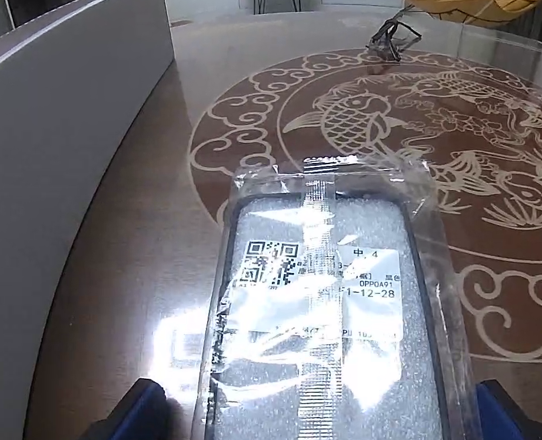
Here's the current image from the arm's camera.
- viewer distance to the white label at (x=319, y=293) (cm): 12
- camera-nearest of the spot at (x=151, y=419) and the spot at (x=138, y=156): spot at (x=151, y=419)
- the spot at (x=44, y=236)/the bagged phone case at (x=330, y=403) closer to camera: bagged phone case at (x=330, y=403)
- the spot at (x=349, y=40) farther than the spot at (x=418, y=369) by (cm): 26
